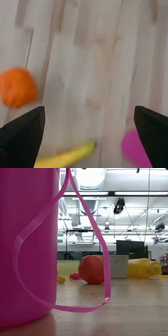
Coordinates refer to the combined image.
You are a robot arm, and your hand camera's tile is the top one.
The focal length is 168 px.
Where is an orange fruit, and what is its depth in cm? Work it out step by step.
Location: (16, 86)
Edges: (10, 67), (23, 105)
Apparent span = √((23 - 10)² + (105 - 67)²) = 40 px
True span ≈ 7.0 cm
Distance = focal length · true span / apparent span = 168 · 7.0 / 40 = 29.4 cm
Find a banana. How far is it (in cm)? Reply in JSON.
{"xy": [63, 157], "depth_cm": 30.1}
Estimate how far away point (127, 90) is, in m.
0.353
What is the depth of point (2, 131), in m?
0.070
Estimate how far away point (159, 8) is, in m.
0.377
